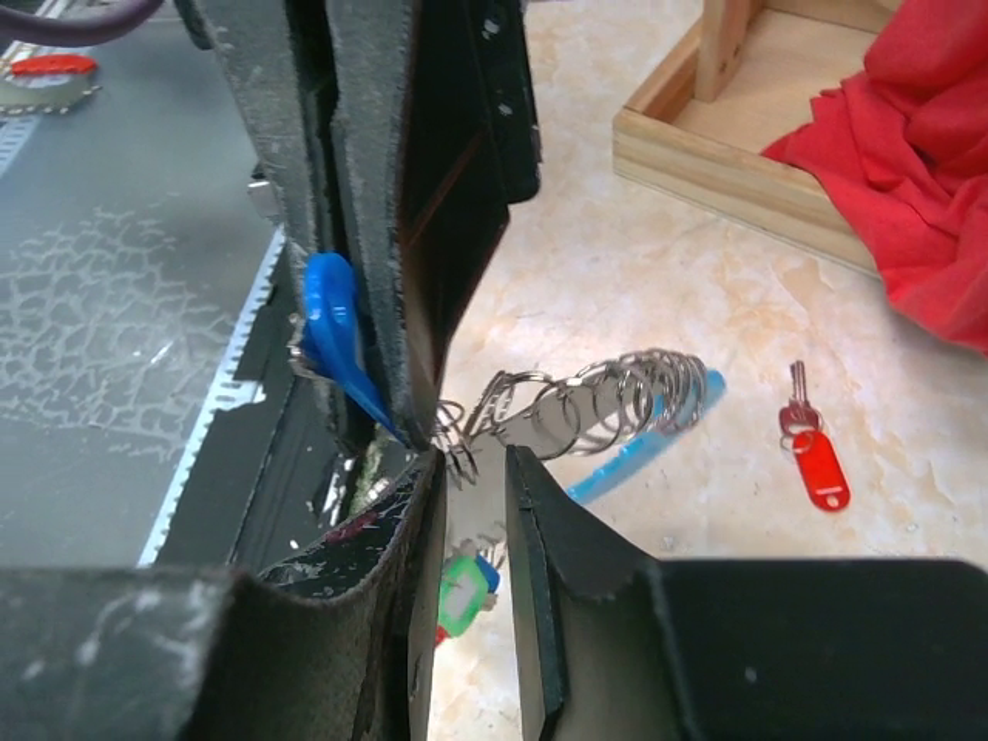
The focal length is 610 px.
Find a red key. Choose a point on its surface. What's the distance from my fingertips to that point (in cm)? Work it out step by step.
Where the fingertips would meet: pixel (478, 457), depth ≈ 14.9 cm
Red key: pixel (828, 490), depth ≈ 34.4 cm
Ahead = object depth − fingertip depth = 34.4 − 14.9 = 19.5 cm
Right of the fingertips ≈ 19.6 cm
Down from the fingertips ≈ 4.6 cm
Straight-line distance = √(ahead² + right² + down²) = √(19.5² + 19.6² + 4.6²) = 28.0 cm
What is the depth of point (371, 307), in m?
0.104
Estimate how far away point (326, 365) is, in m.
0.101
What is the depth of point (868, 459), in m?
0.348
